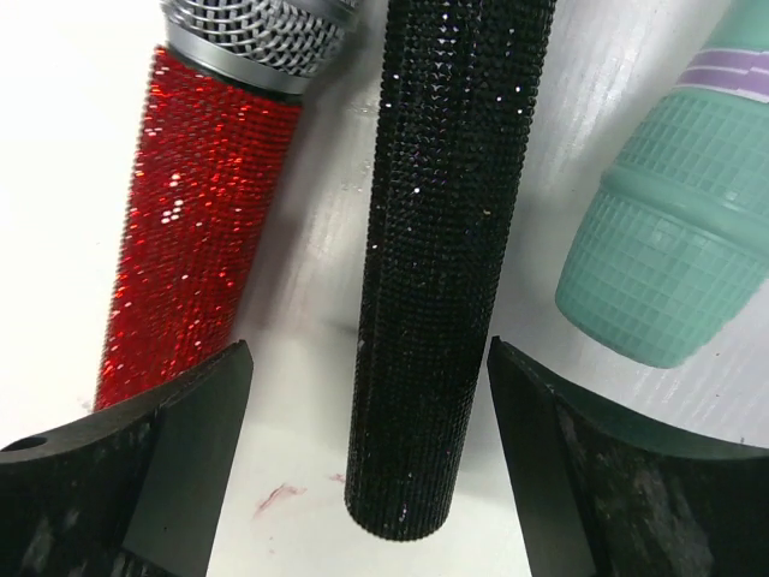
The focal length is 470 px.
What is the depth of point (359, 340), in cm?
14.1
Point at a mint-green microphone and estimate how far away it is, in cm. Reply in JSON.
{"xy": [668, 255], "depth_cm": 10.4}
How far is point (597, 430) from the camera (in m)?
0.078
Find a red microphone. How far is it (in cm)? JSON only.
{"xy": [236, 65], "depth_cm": 10.9}
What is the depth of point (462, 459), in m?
0.182
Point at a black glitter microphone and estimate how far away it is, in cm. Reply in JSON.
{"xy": [463, 59], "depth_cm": 10.1}
